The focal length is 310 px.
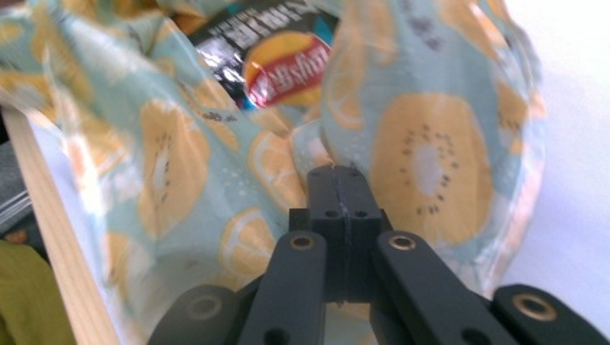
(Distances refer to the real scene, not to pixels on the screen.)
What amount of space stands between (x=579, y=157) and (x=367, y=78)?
0.548 feet

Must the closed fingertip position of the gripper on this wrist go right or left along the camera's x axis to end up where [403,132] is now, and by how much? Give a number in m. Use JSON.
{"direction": "right", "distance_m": 0.022}

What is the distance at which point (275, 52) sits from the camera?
0.181 m

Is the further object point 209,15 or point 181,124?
point 209,15

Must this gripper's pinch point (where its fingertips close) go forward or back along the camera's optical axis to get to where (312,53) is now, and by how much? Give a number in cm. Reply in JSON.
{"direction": "forward", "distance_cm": 6.8}

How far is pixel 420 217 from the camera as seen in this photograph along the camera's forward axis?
9.5cm

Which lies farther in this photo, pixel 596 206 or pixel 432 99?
pixel 596 206

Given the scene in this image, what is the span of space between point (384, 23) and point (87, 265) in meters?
0.227

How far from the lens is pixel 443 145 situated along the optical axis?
0.094 meters

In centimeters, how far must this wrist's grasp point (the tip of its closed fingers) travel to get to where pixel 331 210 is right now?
3.1

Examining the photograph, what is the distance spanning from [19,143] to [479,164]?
395 mm

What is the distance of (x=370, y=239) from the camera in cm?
7.8

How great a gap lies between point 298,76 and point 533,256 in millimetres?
155

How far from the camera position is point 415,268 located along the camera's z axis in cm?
6.1

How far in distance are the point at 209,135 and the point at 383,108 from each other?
2.57 inches

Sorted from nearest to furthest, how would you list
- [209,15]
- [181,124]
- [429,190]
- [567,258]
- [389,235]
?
1. [389,235]
2. [429,190]
3. [181,124]
4. [567,258]
5. [209,15]

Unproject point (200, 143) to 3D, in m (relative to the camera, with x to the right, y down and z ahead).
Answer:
(-0.038, -0.011, 0.114)

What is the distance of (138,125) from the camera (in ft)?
0.434

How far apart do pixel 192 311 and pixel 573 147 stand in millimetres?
233

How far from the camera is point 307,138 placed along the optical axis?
0.426 feet

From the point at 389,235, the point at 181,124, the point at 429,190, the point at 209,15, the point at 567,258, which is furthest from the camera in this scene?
the point at 209,15

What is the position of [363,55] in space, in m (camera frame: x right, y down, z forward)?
(0.020, -0.039, 0.105)

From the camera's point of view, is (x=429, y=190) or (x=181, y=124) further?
(x=181, y=124)

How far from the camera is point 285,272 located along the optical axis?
0.060 m

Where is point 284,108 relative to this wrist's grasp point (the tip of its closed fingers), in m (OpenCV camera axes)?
(-0.020, -0.041, 0.055)

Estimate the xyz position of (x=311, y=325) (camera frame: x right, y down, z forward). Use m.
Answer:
(0.001, 0.024, 0.048)

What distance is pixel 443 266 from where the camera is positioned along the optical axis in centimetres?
6.1
